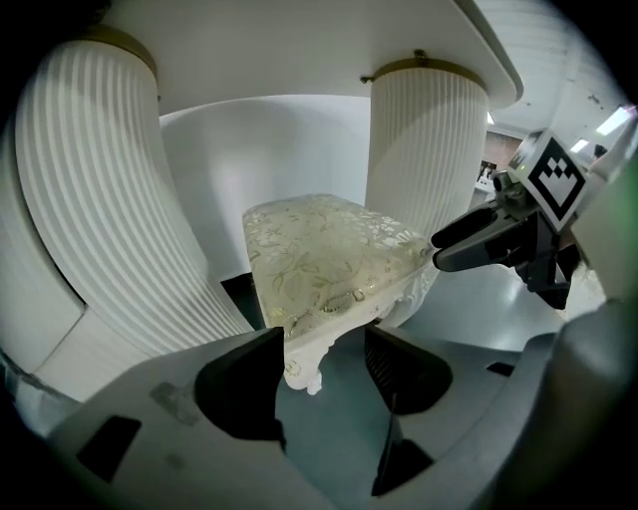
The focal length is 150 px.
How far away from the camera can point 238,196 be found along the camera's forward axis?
45.7 cm

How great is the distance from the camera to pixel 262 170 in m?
0.448

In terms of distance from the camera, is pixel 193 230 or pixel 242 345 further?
pixel 193 230

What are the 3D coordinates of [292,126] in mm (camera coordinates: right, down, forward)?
(-92, -417, 396)

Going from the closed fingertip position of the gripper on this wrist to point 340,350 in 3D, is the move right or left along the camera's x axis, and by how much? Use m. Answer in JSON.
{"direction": "right", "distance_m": 0.056}

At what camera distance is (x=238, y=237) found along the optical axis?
54.2cm

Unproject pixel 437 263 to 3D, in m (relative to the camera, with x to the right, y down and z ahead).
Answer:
(0.120, 0.009, 0.133)

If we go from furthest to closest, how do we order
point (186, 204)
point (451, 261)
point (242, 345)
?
point (186, 204) → point (451, 261) → point (242, 345)

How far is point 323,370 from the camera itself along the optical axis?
39.6cm

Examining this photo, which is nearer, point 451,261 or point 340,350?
point 451,261

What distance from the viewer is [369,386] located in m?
0.340

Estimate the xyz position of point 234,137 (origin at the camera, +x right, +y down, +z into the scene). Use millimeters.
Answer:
(-258, -350, 347)

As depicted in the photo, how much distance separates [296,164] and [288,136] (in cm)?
9.8

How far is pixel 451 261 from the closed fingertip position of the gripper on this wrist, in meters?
0.128

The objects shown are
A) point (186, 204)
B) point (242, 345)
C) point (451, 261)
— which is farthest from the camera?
point (186, 204)

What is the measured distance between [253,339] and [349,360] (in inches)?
18.72

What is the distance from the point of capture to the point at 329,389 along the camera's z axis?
1.122 ft

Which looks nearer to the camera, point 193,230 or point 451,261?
point 451,261

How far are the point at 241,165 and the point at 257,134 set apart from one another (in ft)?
0.359

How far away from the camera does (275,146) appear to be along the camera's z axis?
0.419 m

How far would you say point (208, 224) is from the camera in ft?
1.489

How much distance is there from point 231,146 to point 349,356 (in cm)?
75.1

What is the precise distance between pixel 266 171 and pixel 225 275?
46.3 centimetres

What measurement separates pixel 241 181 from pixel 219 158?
10.1cm

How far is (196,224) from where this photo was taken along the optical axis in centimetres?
42.8

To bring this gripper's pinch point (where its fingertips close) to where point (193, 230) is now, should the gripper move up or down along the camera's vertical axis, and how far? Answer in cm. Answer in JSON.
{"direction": "up", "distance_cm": 13.8}

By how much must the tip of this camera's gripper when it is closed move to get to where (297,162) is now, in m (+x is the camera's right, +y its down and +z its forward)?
(-0.091, -0.377, 0.369)
